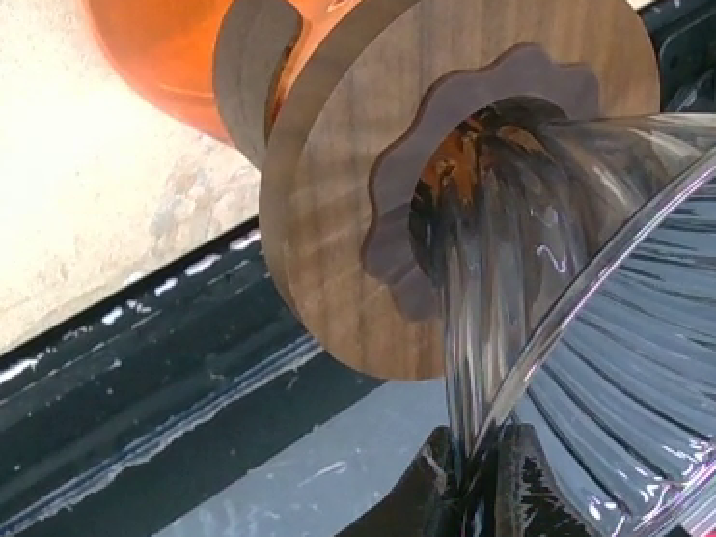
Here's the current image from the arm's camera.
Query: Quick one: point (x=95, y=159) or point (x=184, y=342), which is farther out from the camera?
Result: Point (x=184, y=342)
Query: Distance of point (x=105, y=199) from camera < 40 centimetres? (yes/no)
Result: Yes
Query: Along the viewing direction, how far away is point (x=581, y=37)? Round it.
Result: 17 centimetres
